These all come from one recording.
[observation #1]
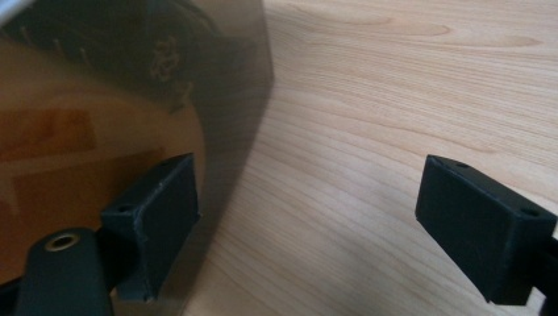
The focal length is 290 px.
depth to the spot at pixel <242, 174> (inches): 6.5
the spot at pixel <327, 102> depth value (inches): 7.3
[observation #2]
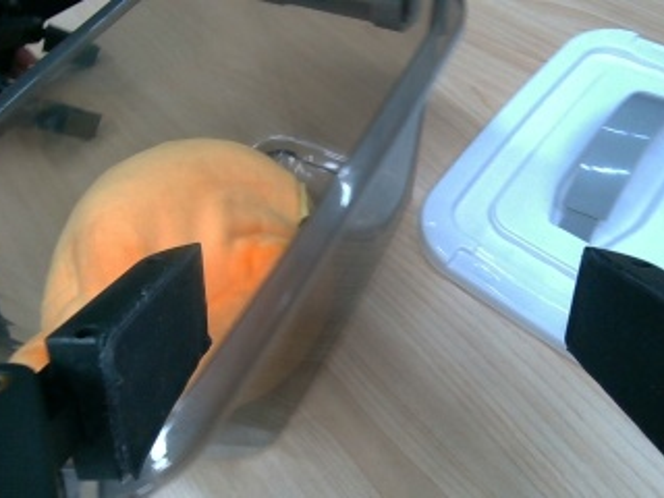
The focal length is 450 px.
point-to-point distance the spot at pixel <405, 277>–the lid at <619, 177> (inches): 4.9
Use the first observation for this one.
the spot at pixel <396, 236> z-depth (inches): 5.1
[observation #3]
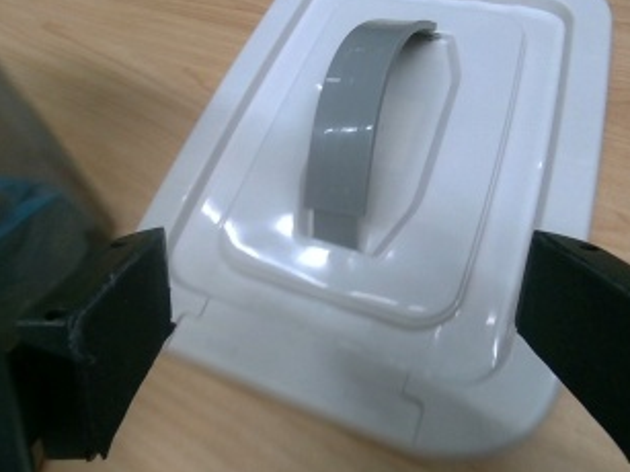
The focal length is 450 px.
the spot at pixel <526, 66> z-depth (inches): 8.2
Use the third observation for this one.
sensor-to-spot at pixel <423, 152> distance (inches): 7.6
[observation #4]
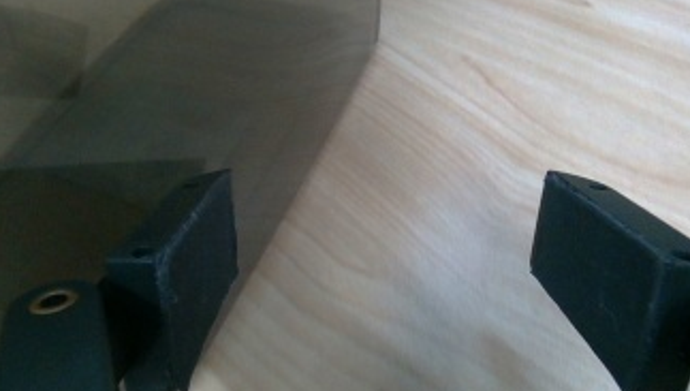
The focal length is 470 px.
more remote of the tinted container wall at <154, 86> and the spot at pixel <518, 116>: tinted container wall at <154, 86>
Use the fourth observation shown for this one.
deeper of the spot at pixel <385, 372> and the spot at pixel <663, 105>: spot at pixel <663, 105>
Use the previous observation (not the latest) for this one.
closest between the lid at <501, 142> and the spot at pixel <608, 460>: spot at pixel <608, 460>
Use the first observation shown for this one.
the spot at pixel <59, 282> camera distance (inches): 2.0
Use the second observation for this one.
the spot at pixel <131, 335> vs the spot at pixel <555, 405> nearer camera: spot at pixel <131, 335>
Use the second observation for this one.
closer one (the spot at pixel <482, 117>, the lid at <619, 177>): lid at <619, 177>
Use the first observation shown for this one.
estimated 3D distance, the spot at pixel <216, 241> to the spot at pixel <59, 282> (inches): 3.8
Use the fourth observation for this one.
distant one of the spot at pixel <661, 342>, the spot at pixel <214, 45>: spot at pixel <214, 45>
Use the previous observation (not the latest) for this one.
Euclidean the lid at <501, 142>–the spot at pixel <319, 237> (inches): 3.5
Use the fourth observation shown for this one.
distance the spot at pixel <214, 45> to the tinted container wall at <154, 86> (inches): 1.3
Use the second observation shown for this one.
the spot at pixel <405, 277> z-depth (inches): 10.5
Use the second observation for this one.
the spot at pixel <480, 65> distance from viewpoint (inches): 13.6
